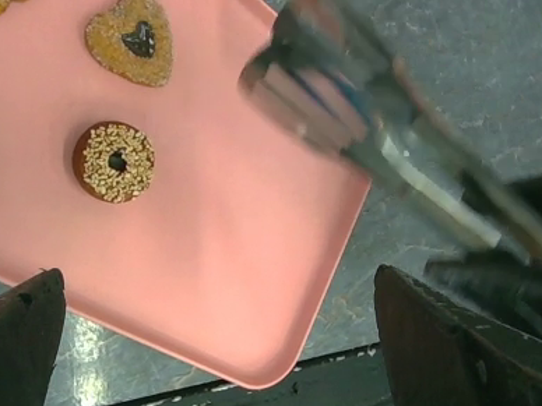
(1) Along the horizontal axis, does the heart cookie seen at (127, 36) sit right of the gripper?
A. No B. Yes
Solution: A
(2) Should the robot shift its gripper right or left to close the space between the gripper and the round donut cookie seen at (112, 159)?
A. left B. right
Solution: A
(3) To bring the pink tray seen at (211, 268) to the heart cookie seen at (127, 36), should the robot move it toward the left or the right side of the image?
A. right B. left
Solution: B
